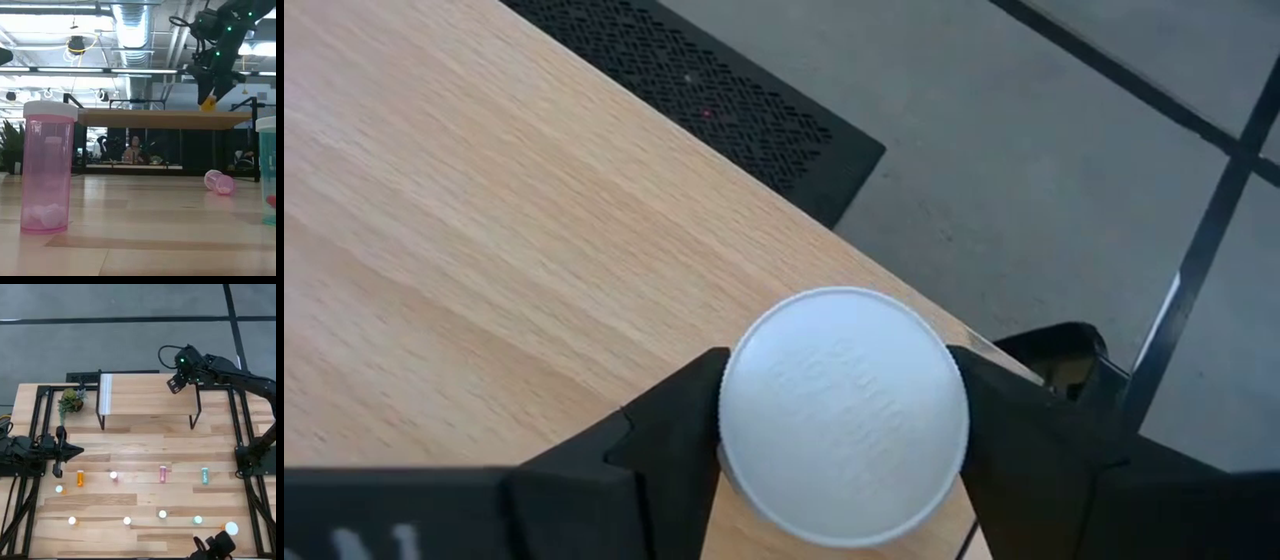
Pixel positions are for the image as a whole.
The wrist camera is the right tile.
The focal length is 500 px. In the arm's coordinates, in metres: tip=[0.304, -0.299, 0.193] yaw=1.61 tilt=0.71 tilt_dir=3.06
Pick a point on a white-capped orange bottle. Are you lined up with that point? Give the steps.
White-capped orange bottle: at (840, 416)
Spot straight below the gripper: (837, 369)
Offset right in the image ≈ -0.004 m
Offset up in the image ≈ -0.012 m
Image right, in the arm's axes = (cos(yaw), sin(yaw)) = (cos(1.61), sin(1.61)) = (-0.039, 0.999)
Image up, in the arm's axes = (-sin(yaw), cos(yaw)) = (-0.999, -0.039)
Move = offset right * image right + offset up * image up = -0.004 * (-0.039, 0.999) + (-0.012) * (-0.999, -0.039) = (0.012, -0.004) m
Target = tip + move = (0.304, -0.299) + (0.012, -0.004) = (0.316, -0.303) m
Length of the move = sqrt(0.012^2 + (-0.004)^2) = 0.013 m
Lined up (within 0.02 m)? 0.013 < 0.02, so yes
